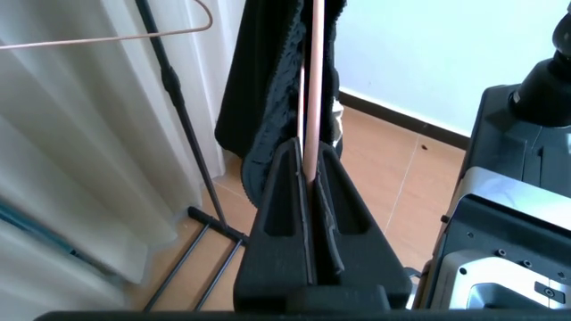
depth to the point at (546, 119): 41.2 centimeters.
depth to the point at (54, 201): 68.0 centimeters.
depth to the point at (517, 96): 43.5 centimeters.
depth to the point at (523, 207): 35.4 centimeters.
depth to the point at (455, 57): 129.6 centimeters.
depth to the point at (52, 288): 82.9 centimeters.
